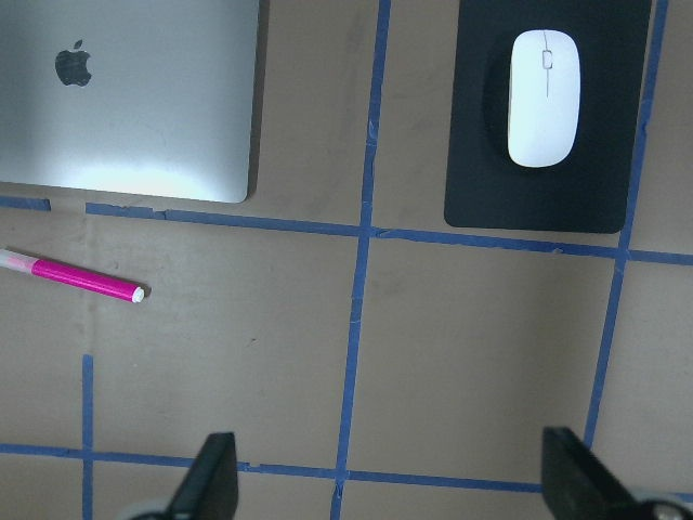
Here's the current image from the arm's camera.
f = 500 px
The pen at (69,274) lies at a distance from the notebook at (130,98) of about 16.5 cm.
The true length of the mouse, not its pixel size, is 11.4 cm.
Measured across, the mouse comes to 5.9 cm.
